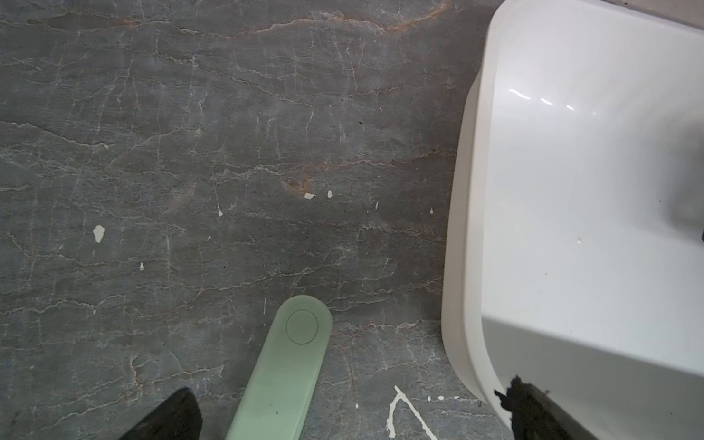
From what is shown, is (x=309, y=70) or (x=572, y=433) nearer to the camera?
(x=572, y=433)

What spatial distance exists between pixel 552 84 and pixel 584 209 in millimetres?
92

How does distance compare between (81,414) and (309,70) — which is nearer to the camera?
(81,414)

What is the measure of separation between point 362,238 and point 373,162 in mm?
54

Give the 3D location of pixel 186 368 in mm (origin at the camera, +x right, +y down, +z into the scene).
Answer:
(-93, 78, 178)

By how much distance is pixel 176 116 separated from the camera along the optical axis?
229 mm

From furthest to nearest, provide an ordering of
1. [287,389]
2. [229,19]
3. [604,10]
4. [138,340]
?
1. [229,19]
2. [604,10]
3. [138,340]
4. [287,389]

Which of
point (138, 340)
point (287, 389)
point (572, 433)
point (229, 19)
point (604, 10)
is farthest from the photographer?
point (229, 19)

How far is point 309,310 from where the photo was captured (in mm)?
169

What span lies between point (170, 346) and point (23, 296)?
87 millimetres

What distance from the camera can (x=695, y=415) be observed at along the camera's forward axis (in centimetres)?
19.4

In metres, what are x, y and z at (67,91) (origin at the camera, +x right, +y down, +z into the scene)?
(-0.197, -0.083, 0.227)

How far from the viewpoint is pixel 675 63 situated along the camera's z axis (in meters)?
0.220

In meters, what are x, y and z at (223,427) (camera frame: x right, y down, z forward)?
(-0.070, 0.106, 0.171)

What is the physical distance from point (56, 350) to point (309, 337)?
141 mm

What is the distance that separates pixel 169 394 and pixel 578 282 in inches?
10.33

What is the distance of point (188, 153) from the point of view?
221 mm

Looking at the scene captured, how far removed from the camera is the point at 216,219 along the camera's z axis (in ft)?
0.681

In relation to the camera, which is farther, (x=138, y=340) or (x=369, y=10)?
(x=369, y=10)

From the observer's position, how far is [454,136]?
9.74 inches

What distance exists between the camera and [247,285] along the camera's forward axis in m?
0.196

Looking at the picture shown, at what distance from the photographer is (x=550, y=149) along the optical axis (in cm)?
24.4

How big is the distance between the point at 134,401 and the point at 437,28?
33.3 cm
